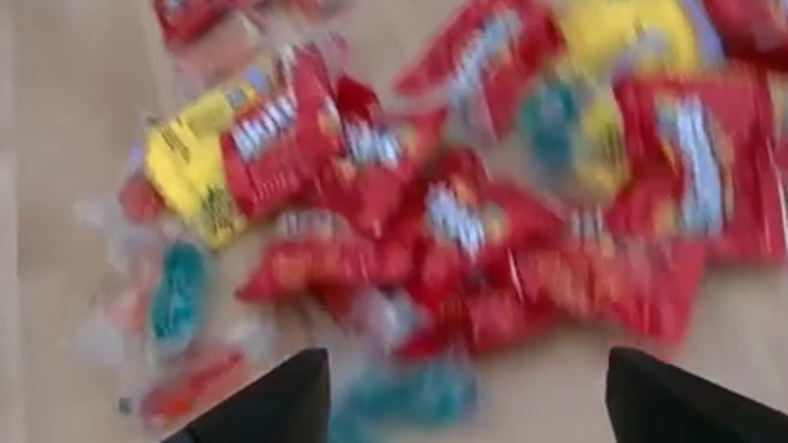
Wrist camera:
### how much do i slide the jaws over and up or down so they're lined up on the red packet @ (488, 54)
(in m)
0.027 metres right, 0.043 metres up

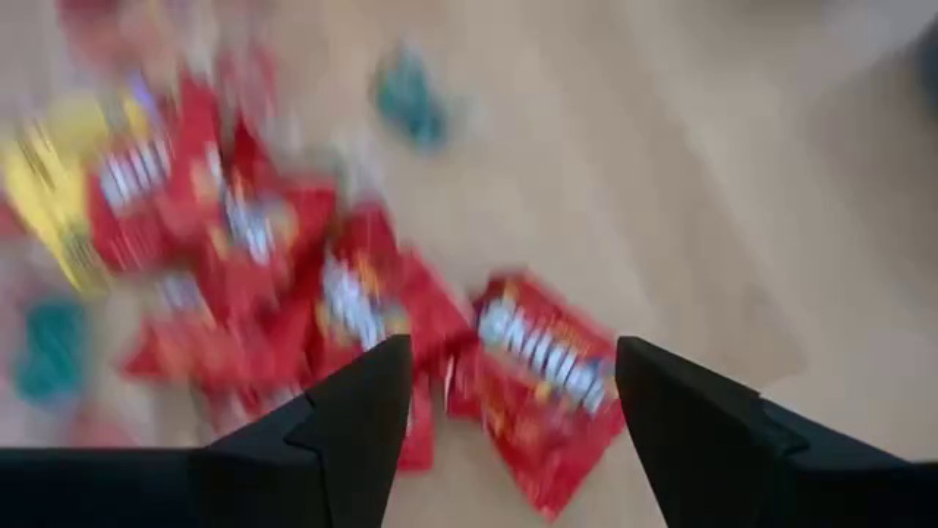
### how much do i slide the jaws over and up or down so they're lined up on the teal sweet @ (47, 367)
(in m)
0.186 metres left, 0.051 metres down

